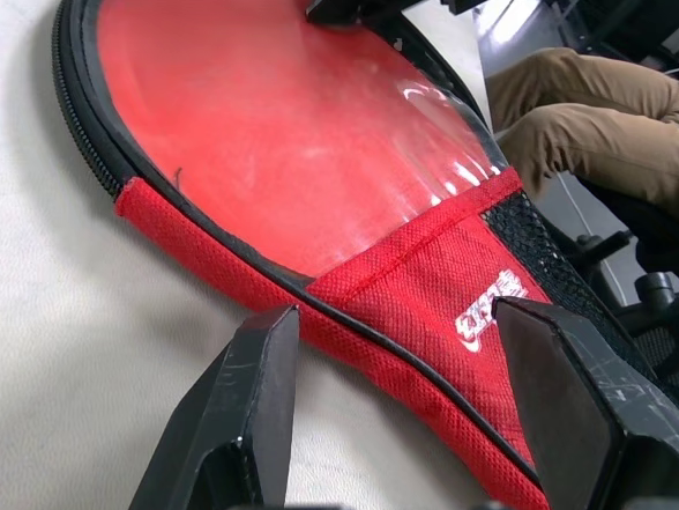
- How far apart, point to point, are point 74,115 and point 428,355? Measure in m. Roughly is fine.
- 0.12 m
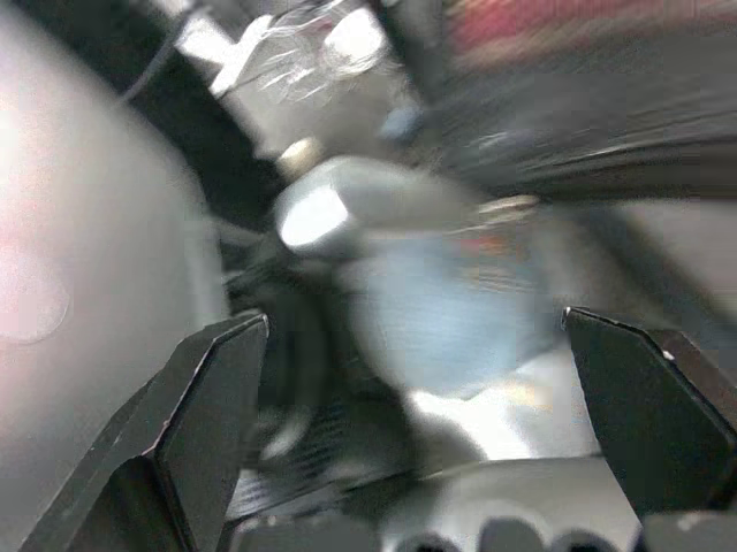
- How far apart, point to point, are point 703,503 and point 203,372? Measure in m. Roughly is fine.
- 0.08 m
